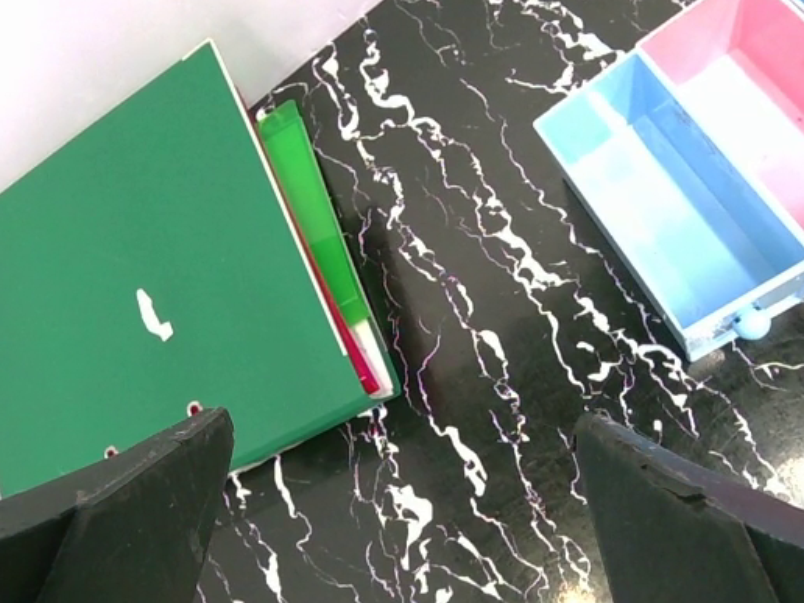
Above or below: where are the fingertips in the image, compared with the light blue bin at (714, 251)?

below

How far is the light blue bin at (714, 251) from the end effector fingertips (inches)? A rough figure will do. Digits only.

12

